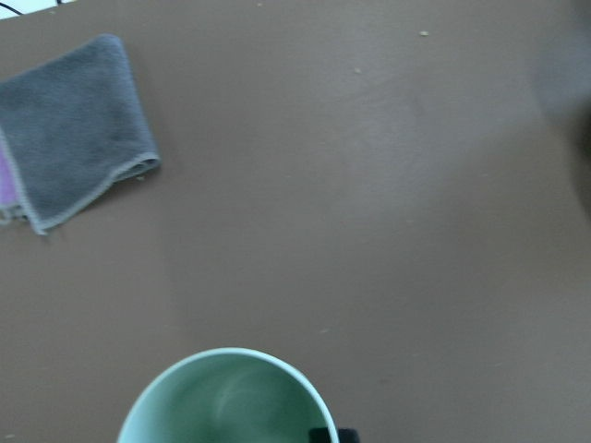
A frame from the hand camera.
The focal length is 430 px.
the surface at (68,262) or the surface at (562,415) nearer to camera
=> Checking the surface at (68,262) against the surface at (562,415), the one with less depth is the surface at (562,415).
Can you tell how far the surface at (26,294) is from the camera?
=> The camera sees the surface at (26,294) at a depth of 12.0 inches.
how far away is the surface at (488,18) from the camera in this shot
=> In this image, the depth of the surface at (488,18) is roughly 12.2 inches.
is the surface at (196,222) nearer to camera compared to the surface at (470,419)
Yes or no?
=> No
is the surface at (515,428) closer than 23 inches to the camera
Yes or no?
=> Yes
